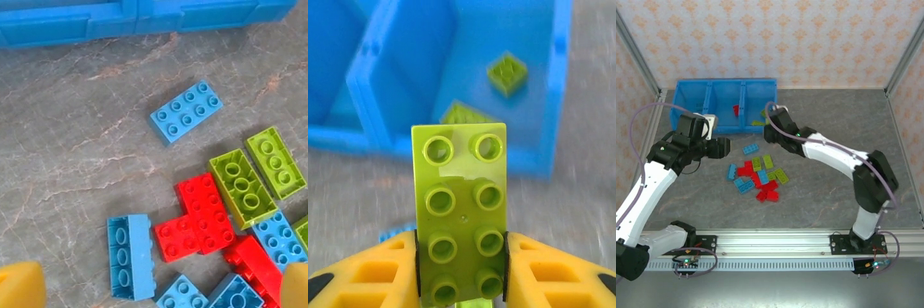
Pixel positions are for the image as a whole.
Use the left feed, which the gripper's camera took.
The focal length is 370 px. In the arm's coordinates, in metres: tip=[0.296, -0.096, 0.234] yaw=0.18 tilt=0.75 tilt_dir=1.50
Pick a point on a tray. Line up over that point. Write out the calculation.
Tray: at (51, 18)
Going straight down, the gripper lands at: (108, 255)
Error right in the image ≈ -0.053 m
Error up in the image ≈ 0.183 m
Image right, in the arm's axes = (cos(yaw), sin(yaw)) = (cos(0.18), sin(0.18)) = (0.984, 0.179)
Image up, in the arm's axes = (-sin(yaw), cos(yaw)) = (-0.179, 0.984)
Move = error right · image right + error up · image up = -0.053 · (0.984, 0.179) + 0.183 · (-0.179, 0.984) = (-0.085, 0.171) m
New position = tip + move = (0.296, -0.096) + (-0.085, 0.171) = (0.211, 0.075) m
Distance to move = √((-0.085)² + 0.171²) = 0.191 m
Lined up before moving (within 0.02 m)? 0.191 ≥ 0.02, so no
